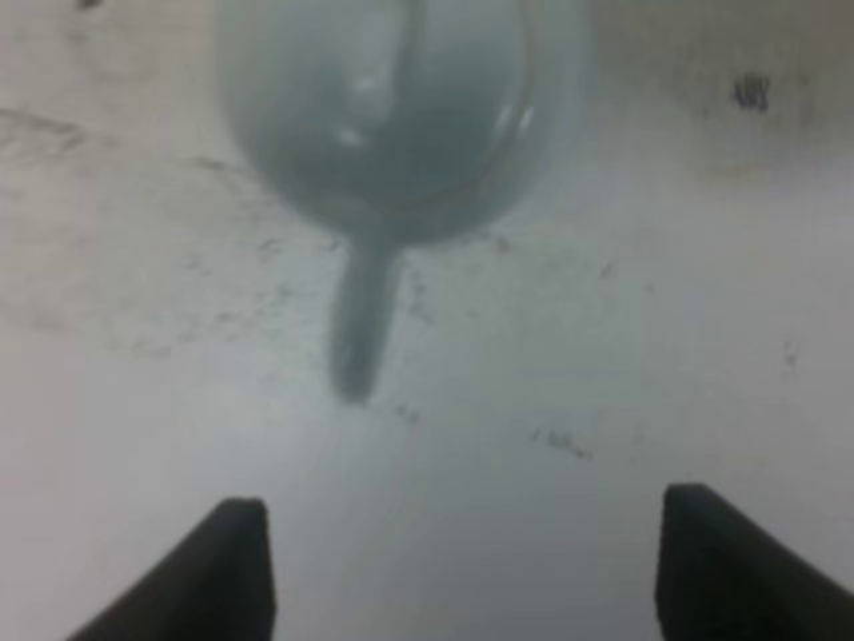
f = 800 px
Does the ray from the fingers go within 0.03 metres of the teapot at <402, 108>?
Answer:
No.
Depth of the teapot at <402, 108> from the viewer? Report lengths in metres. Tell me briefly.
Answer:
0.196 metres or so.
